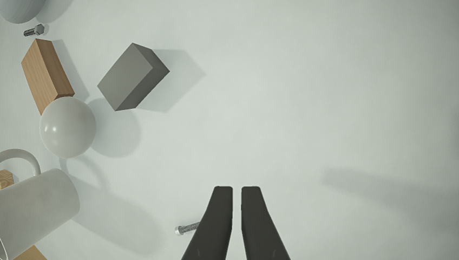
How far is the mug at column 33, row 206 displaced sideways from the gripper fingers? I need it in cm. left: 19.4 cm
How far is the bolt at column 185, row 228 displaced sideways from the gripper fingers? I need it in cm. left: 4.6 cm
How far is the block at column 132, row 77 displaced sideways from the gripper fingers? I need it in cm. left: 7.7 cm
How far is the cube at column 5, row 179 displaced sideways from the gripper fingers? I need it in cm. left: 35.5 cm
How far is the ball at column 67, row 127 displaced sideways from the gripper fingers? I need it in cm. left: 13.5 cm
